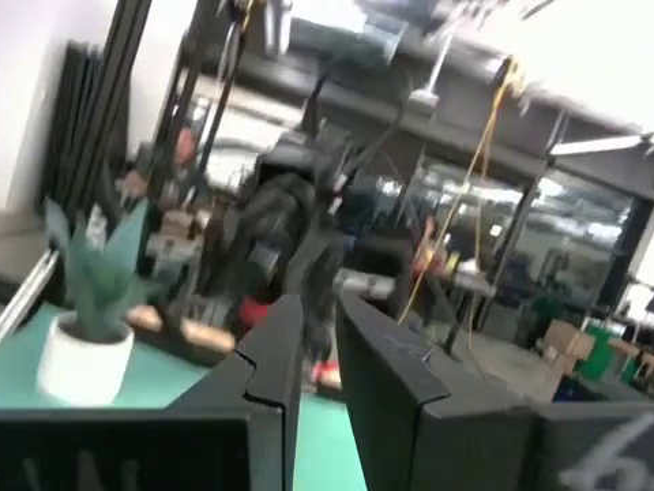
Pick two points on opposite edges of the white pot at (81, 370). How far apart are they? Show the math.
Physical span ≈ 9.3 cm
Edge pixels: (44, 350), (124, 373)
Span in pixels = √((124 − 44)² + (373 − 350)²) = 83 px
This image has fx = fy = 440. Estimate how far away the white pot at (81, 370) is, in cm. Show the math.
Depth = focal length × physical span / span in pixels = 440 × 9.3 / 83 = 49.3 cm
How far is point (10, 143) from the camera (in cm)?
356.7
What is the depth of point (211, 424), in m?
0.035
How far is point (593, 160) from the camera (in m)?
4.506
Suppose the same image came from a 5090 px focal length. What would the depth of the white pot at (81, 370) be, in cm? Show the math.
Depth = focal length × physical span / span in pixels = 5090 × 9.3 / 83 = 570.3 cm
